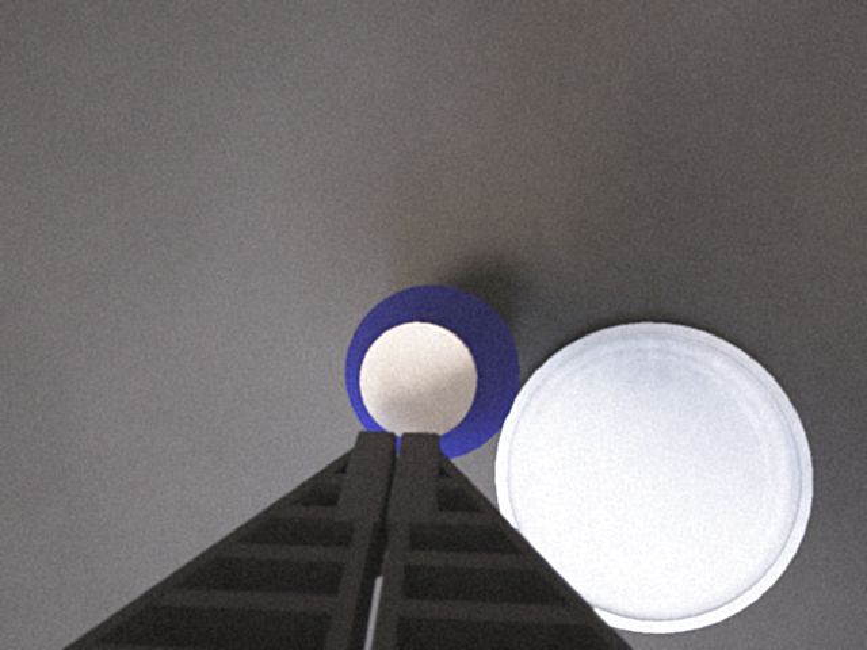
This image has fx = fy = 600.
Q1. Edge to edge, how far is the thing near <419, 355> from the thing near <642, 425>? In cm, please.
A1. Approx. 0.7 cm

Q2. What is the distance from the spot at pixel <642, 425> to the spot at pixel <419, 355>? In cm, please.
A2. Approx. 15.7 cm

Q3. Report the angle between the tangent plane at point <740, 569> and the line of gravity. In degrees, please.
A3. Approx. 68°

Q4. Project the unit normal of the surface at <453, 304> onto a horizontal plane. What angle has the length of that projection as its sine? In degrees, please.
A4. Approx. 59°

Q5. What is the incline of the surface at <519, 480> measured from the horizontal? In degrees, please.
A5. Approx. 22°

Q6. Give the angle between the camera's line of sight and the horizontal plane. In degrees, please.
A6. Approx. 85°

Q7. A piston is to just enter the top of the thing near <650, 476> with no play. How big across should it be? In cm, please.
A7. Approx. 12.6 cm

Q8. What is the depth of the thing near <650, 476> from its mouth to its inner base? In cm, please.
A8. Approx. 0.8 cm

